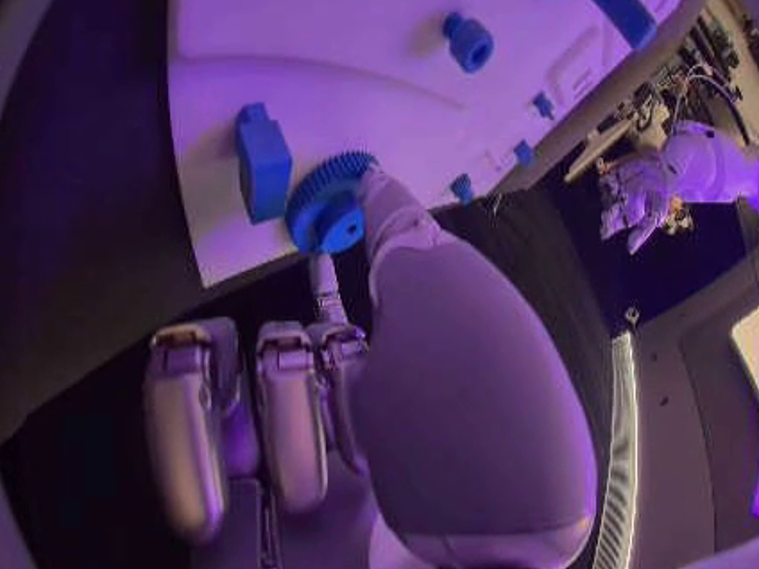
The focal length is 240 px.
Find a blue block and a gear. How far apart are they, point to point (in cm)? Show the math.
Blue block: at (264, 161), depth ~ 5.7 cm
Gear: at (328, 199), depth ~ 11.5 cm
Difference across the image ~ 1.0 cm
Depth difference = 11.5 - 5.7 = 5.8 cm
Distance = sqrt(difference across the image**2 + depth difference**2) = sqrt(1.0**2 + 5.8**2) = 5.9 cm
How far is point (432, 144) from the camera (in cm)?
15.2
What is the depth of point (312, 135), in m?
0.089
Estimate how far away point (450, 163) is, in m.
0.195
